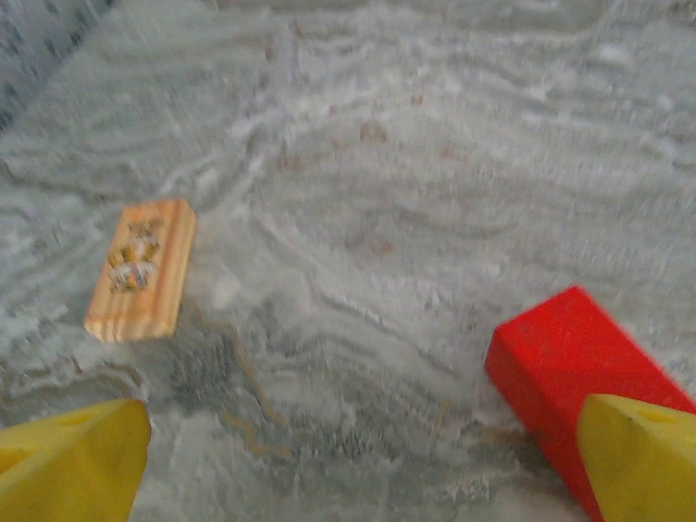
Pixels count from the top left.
Query: Give the pixel coordinates of the red block.
Result: (561, 364)
Query: Less than 10 inches from the camera: is that where the small wooden block near (141, 270) is? Write 1 for yes and 0 for no.
Result: 1
Query: the depth at the surface at (76, 282) in inches? Round it. Write numbers in words.
Result: Seven inches.
